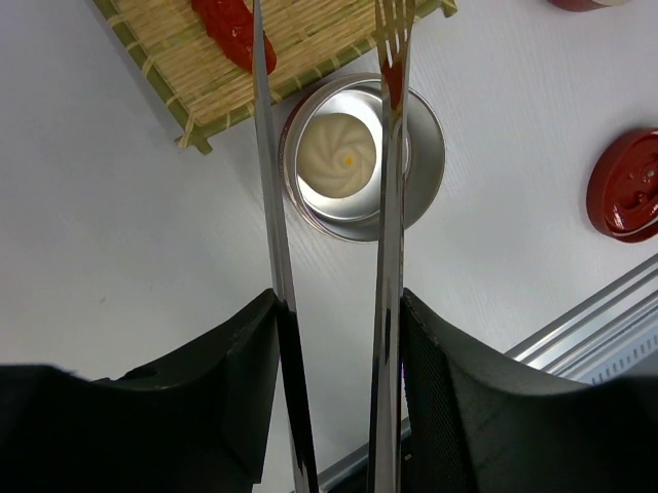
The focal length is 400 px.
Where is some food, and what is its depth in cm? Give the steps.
Location: (336, 156)
Edges: (336, 113), (336, 197)
Apparent span = 197 − 113 = 84 px
Actual span ≈ 5.8 cm
Depth = focal length × actual span ÷ apparent span = 400 × 5.8 ÷ 84 = 27.6 cm
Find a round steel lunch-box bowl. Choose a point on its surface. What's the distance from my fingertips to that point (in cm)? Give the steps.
Where the fingertips would meet: pixel (336, 298), depth ≈ 14.9 cm
Round steel lunch-box bowl: pixel (351, 218), depth ≈ 32.3 cm
Ahead = object depth − fingertip depth = 32.3 − 14.9 = 17.4 cm
Right of the fingertips ≈ 1.3 cm
Down from the fingertips ≈ -4.2 cm
Straight-line distance = √(ahead² + right² + down²) = √(17.4² + 1.3² + (-4.2)²) = 17.9 cm
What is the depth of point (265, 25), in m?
0.266
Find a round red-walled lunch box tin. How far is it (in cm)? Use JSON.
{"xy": [622, 190], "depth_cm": 40.5}
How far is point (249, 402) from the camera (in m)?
0.099
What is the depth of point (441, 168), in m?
0.284
